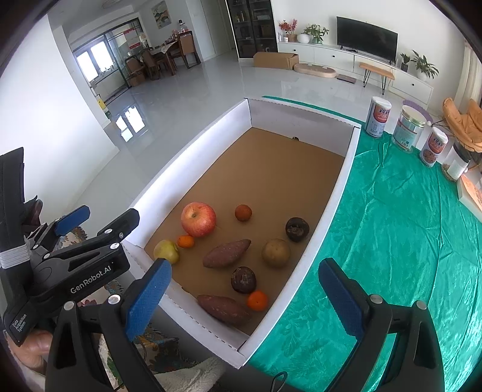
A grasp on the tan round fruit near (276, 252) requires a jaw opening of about 43mm.
